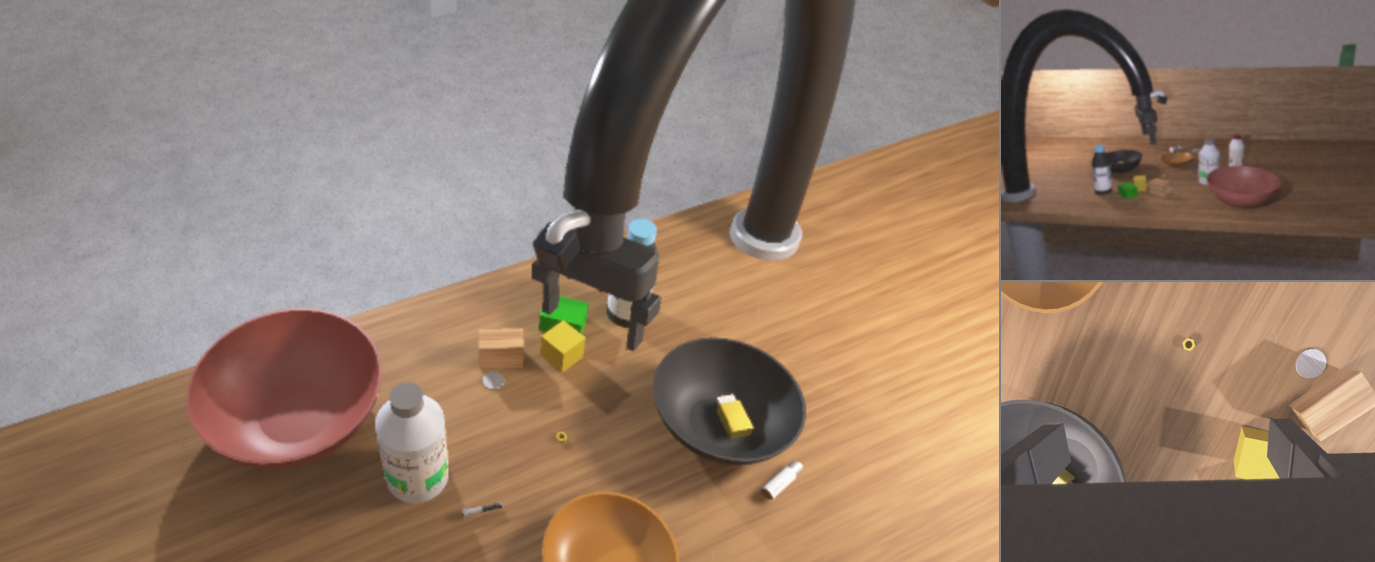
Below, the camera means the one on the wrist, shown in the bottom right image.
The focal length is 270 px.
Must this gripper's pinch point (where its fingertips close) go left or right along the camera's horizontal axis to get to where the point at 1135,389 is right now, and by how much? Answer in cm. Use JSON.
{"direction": "left", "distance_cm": 4.0}

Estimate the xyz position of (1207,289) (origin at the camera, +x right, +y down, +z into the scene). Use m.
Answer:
(0.016, -0.110, 0.227)

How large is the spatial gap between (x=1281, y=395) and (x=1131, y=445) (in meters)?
0.147

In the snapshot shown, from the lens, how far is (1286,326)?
0.746ft

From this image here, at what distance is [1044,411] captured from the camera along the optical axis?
242 mm

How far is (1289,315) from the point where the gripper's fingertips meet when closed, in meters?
0.171

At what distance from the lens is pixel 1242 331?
23.2 centimetres

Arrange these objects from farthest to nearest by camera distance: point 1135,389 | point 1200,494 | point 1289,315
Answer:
1. point 1135,389
2. point 1289,315
3. point 1200,494

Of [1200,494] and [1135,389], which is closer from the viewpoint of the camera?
[1200,494]

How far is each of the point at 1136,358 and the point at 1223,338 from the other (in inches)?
3.12

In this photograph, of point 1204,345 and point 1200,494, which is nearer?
point 1200,494

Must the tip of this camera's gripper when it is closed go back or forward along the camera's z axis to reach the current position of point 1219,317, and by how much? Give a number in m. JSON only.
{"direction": "forward", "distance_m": 0.115}

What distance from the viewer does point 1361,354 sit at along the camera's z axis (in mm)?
226

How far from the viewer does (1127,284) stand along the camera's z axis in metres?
0.233

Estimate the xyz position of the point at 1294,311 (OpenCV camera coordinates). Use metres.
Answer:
(0.087, -0.091, 0.224)

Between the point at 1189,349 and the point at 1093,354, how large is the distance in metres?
0.089

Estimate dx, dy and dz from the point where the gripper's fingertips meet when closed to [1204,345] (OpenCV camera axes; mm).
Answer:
(23, -75, 121)

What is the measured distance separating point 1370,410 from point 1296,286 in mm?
122

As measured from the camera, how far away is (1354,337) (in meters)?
0.224

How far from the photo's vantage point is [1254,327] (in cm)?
23.0

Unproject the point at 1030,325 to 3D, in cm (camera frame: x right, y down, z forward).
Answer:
(-14.4, -8.8, 25.1)

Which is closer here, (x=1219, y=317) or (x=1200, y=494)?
(x=1200, y=494)

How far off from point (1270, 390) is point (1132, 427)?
5.20 inches

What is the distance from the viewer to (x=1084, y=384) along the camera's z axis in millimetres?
259

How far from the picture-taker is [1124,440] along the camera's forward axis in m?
0.268

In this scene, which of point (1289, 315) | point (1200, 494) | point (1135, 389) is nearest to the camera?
point (1200, 494)

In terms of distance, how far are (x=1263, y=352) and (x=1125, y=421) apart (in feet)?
0.459
